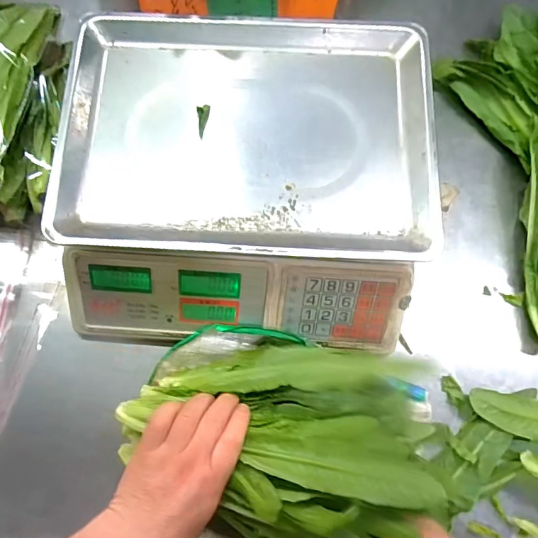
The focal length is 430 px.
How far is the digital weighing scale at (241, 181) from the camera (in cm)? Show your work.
Opposite edges: (47, 186), (440, 186)
Physical size ≈ 39.2 cm
Size in pixels = 440 - 47 = 393 px
Distance from the camera = focal length × physical size / size in pixels = 430 × 39.2 / 393 = 42.9 cm
